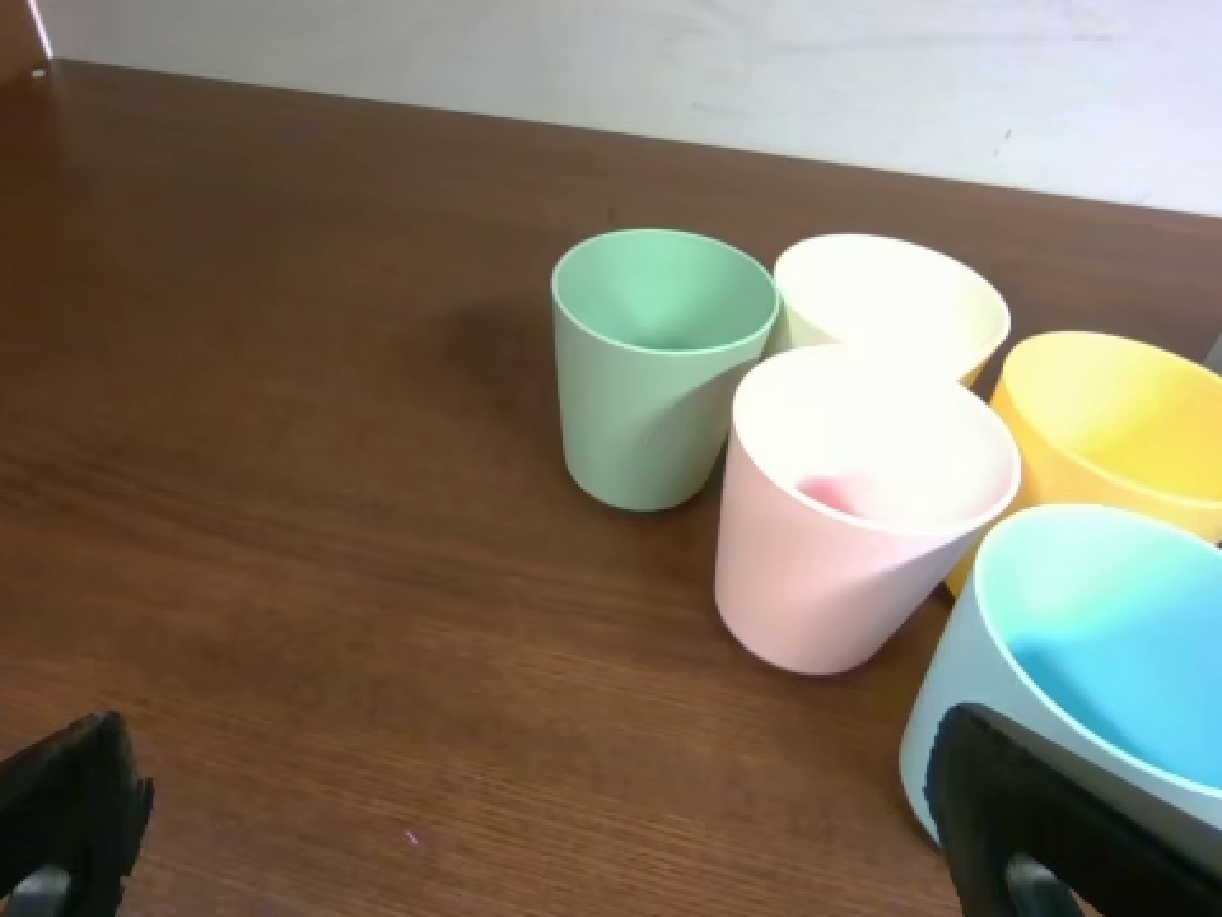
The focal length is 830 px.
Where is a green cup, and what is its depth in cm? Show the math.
Pixel: (663, 294)
Endpoints: (665, 230), (665, 508)
Apparent size = 508 - 230 = 278 px
Physical size: about 10.2 cm
Depth = focal length * physical size / apparent size = 830 * 10.2 / 278 = 30.5 cm
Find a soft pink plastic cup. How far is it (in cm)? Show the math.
Pixel: (874, 469)
Endpoints: (722, 616), (932, 377)
Apparent size = sqrt((932 - 722)^2 + (616 - 377)^2) = 318 px
Physical size: about 9.8 cm
Depth = focal length * physical size / apparent size = 830 * 9.8 / 318 = 25.6 cm
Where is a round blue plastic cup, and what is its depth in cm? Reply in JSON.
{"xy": [1129, 640], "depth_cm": 22.0}
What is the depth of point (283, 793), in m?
0.233
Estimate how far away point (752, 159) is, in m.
0.556
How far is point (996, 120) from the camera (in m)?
0.520
